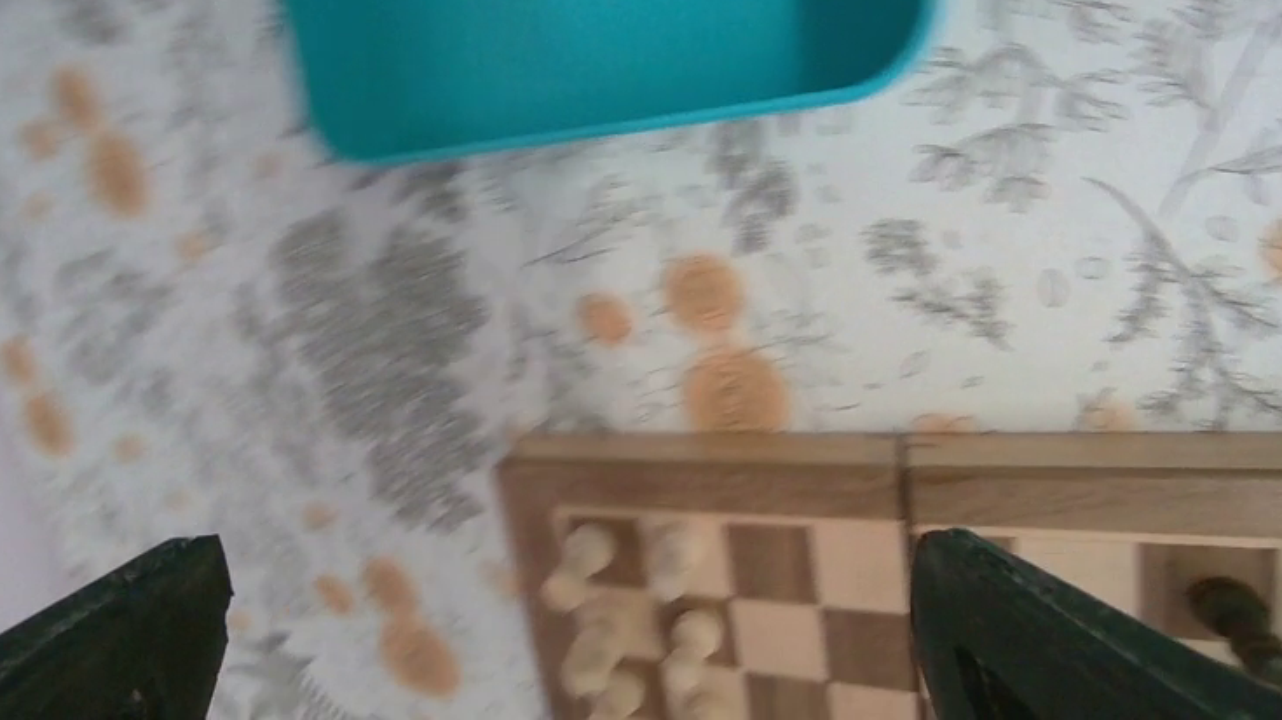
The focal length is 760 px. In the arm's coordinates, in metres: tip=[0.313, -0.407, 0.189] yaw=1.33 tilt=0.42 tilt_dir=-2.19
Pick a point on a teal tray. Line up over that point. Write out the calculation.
Teal tray: pixel (518, 13)
Where the gripper would land: (769, 259)
Error right in the picture ≈ -0.089 m
Error up in the picture ≈ 0.082 m
Picture right, in the arm's axes = (cos(yaw), sin(yaw)) = (cos(1.33), sin(1.33)) = (0.238, 0.971)
Picture up, in the arm's axes = (-sin(yaw), cos(yaw)) = (-0.971, 0.238)
Move = error right * picture right + error up * picture up = -0.089 * (0.238, 0.971) + 0.082 * (-0.971, 0.238) = (-0.101, -0.067) m
New position = tip + move = (0.313, -0.407) + (-0.101, -0.067) = (0.212, -0.474) m
Length of the move = sqrt((-0.101)^2 + (-0.067)^2) = 0.121 m
Lined up already (within 0.02 m)? 0.121 >= 0.02, so no
